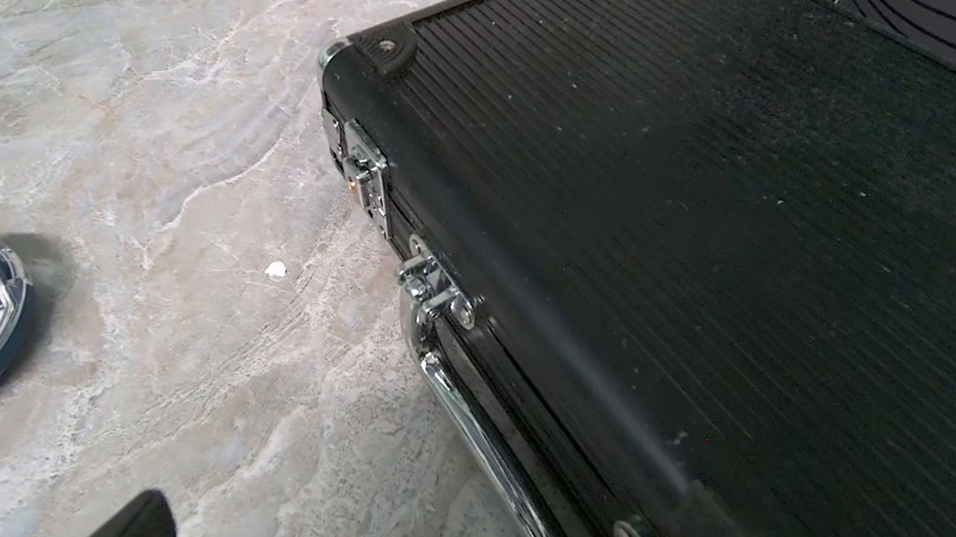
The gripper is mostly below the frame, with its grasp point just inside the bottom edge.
How far forward, along the gripper's axis, is the black latched case at x=779, y=252 from the tips of the jaws?
A: 4 centimeters B: 7 centimeters
Answer: B
Does the black latched case at x=779, y=252 lie on the left-hand or right-hand side of the gripper?
A: left B: right
Answer: B
